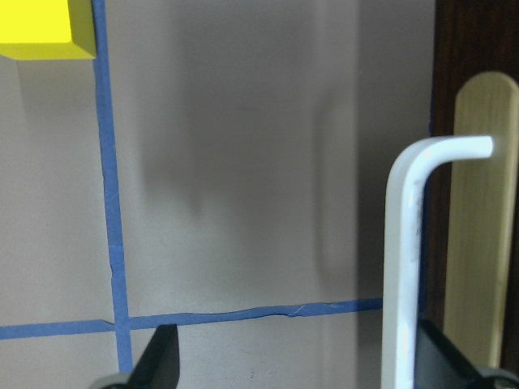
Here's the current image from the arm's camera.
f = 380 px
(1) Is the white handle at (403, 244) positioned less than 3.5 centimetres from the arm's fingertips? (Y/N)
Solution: N.
